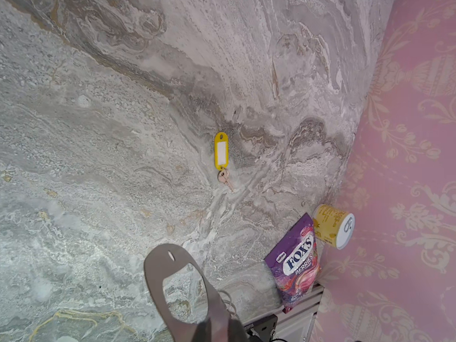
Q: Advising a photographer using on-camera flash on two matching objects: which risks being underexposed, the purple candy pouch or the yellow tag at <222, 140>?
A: the purple candy pouch
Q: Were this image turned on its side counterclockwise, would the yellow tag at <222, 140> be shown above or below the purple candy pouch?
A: below
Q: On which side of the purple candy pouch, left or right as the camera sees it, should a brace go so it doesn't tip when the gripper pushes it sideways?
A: right
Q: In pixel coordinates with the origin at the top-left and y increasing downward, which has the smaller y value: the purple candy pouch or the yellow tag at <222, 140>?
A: the yellow tag
